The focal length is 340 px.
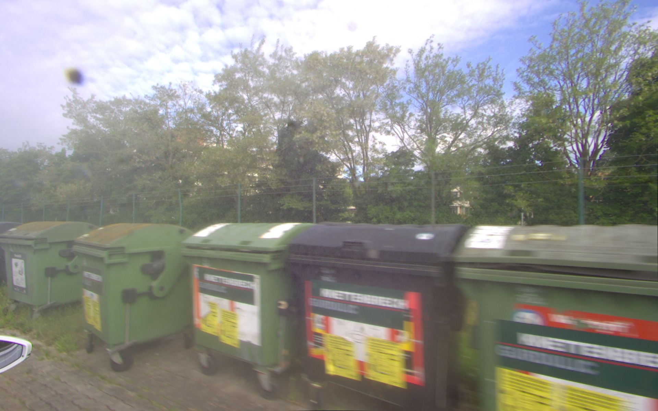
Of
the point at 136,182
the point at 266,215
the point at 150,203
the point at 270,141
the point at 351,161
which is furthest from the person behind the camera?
the point at 150,203

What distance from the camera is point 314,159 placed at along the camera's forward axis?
25482mm

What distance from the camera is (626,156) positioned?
16.1m

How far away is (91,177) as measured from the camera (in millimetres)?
42025

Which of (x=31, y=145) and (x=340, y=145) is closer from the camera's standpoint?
(x=340, y=145)

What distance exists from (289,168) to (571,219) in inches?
661

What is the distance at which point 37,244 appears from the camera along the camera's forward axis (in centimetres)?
479

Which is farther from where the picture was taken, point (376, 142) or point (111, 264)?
point (376, 142)

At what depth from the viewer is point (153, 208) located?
121 feet

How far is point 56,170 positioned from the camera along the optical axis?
150 ft

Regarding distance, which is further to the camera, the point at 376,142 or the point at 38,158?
the point at 38,158

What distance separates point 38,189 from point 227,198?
34414mm

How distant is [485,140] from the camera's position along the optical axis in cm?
1822

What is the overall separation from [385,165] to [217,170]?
12.1 m

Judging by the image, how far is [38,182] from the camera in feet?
150

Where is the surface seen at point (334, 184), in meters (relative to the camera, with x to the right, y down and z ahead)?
(0.32, -1.67, 21.51)

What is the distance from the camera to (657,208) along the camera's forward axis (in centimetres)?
1373

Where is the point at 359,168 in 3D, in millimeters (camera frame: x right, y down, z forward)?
(2044, -2831, 22830)

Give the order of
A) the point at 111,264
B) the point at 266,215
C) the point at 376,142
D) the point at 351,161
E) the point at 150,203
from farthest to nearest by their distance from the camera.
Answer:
the point at 150,203 > the point at 266,215 > the point at 376,142 > the point at 351,161 > the point at 111,264

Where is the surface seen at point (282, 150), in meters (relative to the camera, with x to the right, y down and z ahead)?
(-3.18, -4.02, 22.82)

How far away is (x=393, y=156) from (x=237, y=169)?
34.6 ft

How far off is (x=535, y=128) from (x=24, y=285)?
18.4m

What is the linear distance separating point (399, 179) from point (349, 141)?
4.12 m
